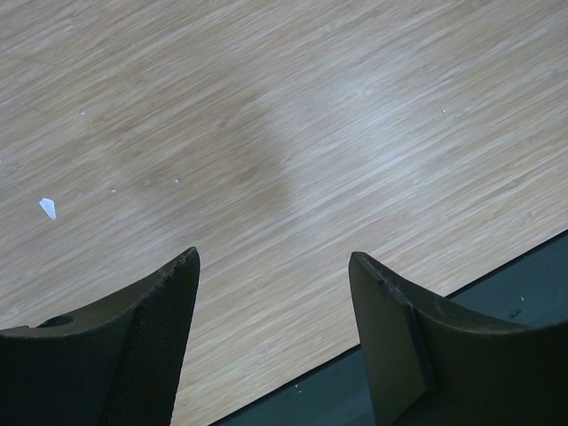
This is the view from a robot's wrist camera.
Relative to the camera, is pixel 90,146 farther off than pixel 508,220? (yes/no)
no
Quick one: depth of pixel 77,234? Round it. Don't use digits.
twenty-five centimetres
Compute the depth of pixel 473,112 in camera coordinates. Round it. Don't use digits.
twenty-seven centimetres
